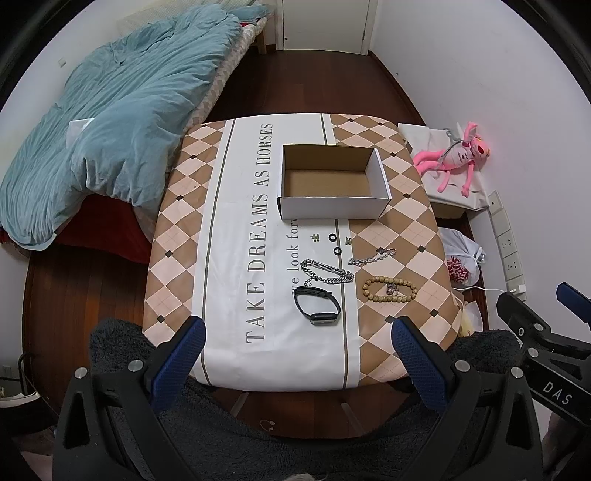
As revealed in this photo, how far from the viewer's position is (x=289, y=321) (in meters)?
0.34

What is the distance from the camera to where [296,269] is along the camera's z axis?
1.207 feet

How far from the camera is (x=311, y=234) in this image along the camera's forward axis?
39.0 cm

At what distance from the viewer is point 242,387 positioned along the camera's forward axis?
316 millimetres

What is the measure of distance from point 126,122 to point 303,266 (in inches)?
19.07

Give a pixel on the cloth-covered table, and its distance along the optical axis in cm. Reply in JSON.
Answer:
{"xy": [236, 259], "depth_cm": 37.2}

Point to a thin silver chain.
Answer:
[371,259]

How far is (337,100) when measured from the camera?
1236 mm

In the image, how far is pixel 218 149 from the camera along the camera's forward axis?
0.47 meters

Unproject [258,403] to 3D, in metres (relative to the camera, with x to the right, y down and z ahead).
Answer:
(-0.132, 0.519, 0.647)

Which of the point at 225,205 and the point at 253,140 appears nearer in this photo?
the point at 225,205

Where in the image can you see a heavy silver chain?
(327, 273)

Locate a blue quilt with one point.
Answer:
[110, 122]

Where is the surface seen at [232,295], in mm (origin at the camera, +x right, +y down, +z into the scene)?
(-105, 70, 351)

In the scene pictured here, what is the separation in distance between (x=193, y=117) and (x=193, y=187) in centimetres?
29.5

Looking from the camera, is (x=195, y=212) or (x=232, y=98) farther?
(x=232, y=98)

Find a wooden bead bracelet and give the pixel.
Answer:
[388,289]

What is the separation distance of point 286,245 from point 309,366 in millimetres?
200

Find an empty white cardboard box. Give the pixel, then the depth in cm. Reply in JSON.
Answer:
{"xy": [334, 182], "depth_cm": 42.9}

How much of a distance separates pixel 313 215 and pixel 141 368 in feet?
1.16

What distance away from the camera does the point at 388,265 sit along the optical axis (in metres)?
0.37

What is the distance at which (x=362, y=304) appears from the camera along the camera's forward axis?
1.141 feet

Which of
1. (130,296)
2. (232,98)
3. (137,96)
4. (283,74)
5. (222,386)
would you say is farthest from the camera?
(283,74)
